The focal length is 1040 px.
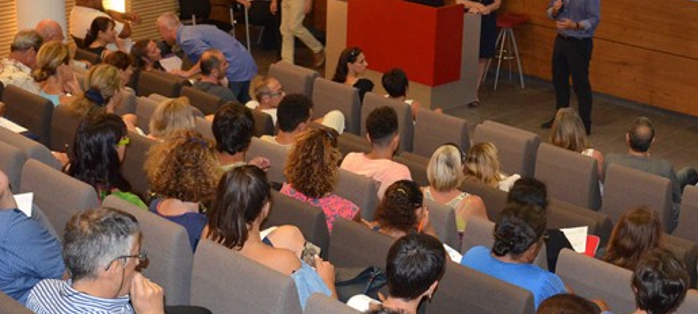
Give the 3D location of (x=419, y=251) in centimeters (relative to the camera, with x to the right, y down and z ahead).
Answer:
(26, 35, 391)

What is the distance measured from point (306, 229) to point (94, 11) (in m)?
5.87

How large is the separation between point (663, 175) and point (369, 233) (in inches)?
120

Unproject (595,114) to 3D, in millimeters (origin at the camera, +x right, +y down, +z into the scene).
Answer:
(2595, -452, 11125)

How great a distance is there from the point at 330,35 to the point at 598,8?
329 centimetres

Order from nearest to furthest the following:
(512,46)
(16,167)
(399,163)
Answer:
(16,167) < (399,163) < (512,46)

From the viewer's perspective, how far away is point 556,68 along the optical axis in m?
10.5

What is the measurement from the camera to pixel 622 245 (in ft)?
17.3

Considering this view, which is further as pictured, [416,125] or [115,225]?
[416,125]

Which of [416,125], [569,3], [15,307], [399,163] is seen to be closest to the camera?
[15,307]

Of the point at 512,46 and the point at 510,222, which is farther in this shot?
the point at 512,46

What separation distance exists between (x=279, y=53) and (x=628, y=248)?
822 cm

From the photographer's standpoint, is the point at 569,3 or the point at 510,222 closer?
the point at 510,222

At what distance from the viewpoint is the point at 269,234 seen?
466cm

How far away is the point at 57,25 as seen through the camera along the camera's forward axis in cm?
905

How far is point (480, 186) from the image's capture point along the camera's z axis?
630 cm

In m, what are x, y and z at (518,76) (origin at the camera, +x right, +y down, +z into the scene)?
(1.99, -0.95, 12.36)

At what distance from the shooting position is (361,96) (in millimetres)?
8968

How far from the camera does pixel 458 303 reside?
455 centimetres

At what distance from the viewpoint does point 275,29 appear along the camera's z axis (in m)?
13.1

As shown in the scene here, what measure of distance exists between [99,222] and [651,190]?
4186 mm

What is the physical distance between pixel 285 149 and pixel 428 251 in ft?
8.15

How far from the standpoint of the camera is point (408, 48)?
434 inches
